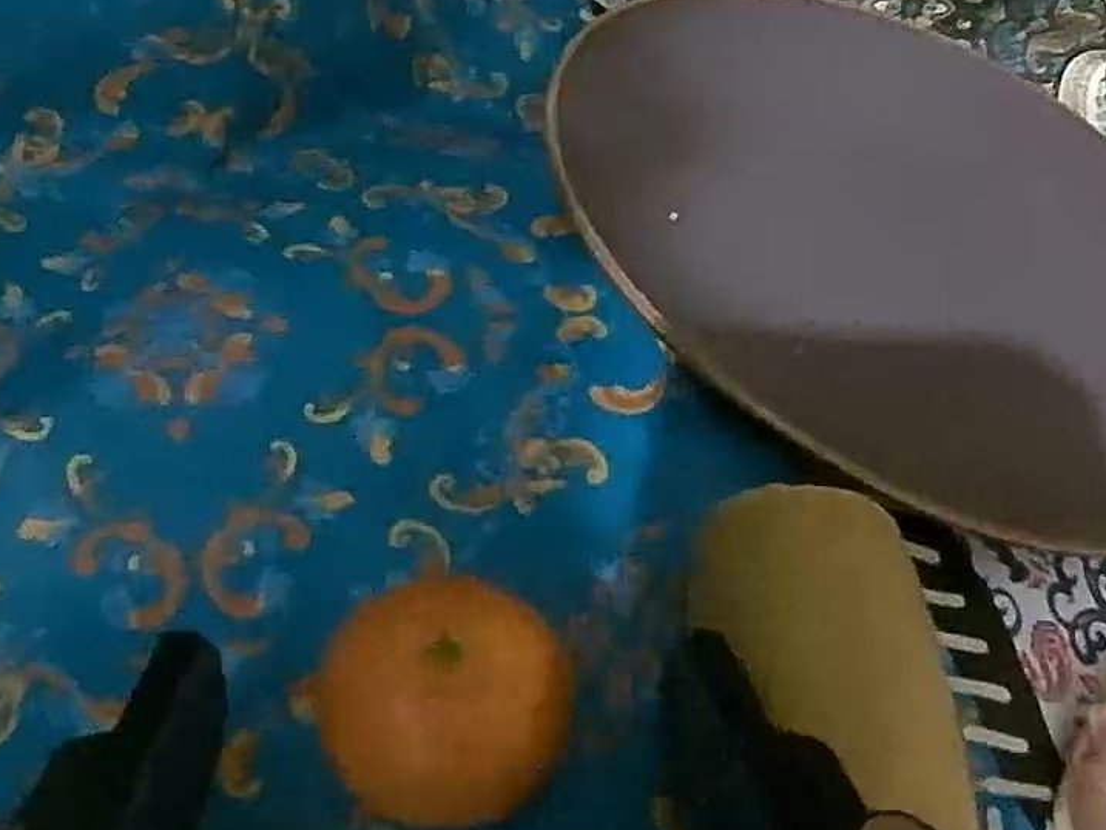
Question: From the viewpoint of someone looking back toward the camera, is the dark round plate at (920, 267) on their left or right?
Answer: Left

Question: To bring the dark round plate at (920, 267) to the middle of the view, should the image content be dragged right or left?
Answer: Left

